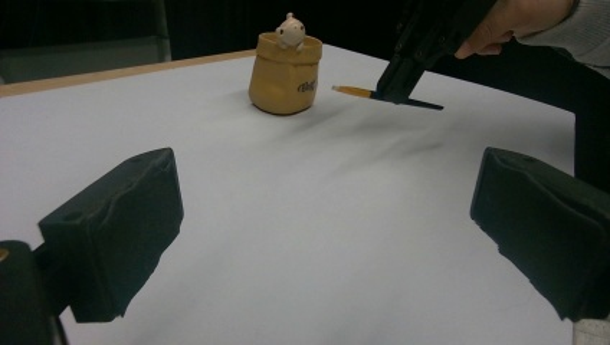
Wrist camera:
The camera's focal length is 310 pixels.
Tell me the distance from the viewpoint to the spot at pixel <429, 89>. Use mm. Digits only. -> 520
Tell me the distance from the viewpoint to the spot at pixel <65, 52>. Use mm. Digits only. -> 1465
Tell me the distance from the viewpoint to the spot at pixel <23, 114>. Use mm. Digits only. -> 300
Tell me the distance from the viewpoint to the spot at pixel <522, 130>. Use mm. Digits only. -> 416
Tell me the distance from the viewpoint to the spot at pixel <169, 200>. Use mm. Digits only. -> 81
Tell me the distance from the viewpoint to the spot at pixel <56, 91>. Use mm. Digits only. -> 352
